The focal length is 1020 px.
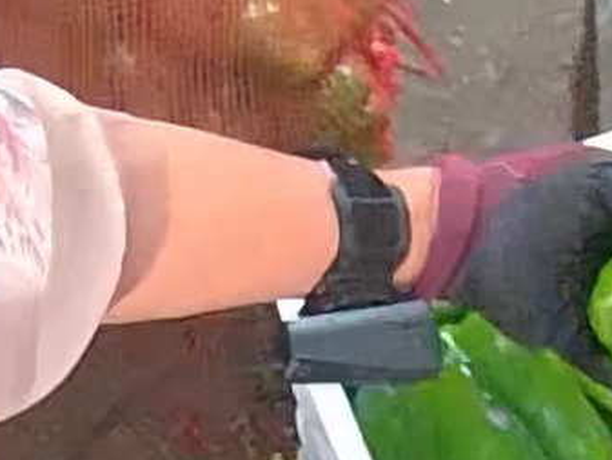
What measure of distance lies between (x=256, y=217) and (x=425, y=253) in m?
0.087

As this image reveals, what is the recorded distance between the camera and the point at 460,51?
1.007m

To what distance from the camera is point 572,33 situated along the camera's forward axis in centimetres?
98.6

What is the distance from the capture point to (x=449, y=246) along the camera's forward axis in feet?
1.541

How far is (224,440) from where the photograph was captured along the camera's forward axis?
78.3cm

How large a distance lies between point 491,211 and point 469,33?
582 mm

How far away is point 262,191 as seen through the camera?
0.424m

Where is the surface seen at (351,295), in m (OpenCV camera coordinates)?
(0.019, 0.028, 0.448)

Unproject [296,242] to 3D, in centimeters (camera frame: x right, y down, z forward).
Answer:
(-0.4, 0.5, 43.4)

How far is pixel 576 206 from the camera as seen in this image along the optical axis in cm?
45.7

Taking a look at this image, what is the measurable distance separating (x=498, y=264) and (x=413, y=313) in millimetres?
50

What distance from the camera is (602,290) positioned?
454 millimetres

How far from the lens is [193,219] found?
1.301 ft

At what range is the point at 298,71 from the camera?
2.283 feet

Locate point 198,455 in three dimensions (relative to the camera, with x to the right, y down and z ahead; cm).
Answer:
(-8.2, 16.9, 78.1)

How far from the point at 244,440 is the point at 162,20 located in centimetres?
32.2
